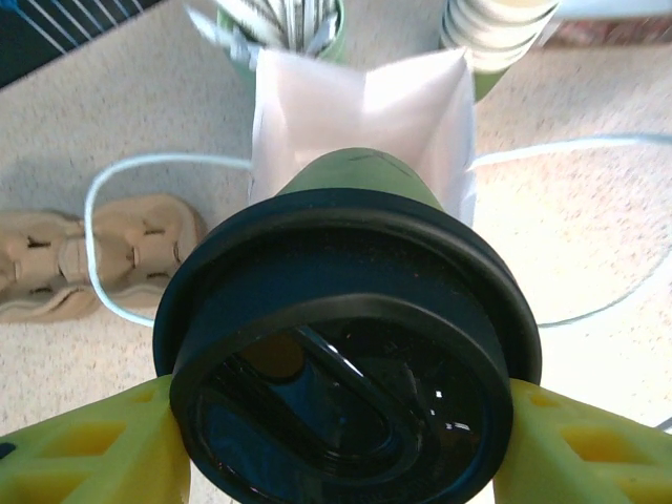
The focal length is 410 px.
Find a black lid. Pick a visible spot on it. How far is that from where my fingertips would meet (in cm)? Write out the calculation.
Where the fingertips would meet: pixel (341, 401), depth ≈ 9.3 cm
Black lid: pixel (343, 335), depth ≈ 7.7 cm
Forward = object depth − fingertip depth = 7.7 − 9.3 = -1.6 cm
Right of the fingertips ≈ 0.0 cm
Down from the fingertips ≈ -1.8 cm
Straight-line distance = √(forward² + right² + down²) = √((-1.6)² + 0.0² + (-1.8)²) = 2.4 cm
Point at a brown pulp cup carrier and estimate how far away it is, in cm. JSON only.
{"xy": [145, 235], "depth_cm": 41.6}
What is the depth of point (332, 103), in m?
0.24
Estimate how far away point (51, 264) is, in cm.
39.8
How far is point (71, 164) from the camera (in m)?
0.49
